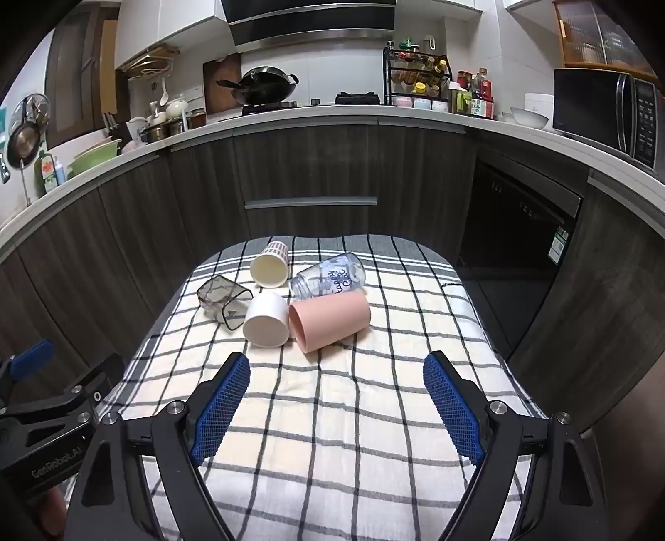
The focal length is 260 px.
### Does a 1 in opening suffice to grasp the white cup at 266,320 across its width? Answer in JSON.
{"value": false}

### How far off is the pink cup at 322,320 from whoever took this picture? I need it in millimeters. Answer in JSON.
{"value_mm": 340}

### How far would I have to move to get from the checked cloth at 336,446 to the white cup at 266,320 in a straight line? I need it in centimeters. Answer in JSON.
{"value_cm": 19.0}

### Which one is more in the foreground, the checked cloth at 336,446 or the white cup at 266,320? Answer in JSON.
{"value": "checked cloth"}

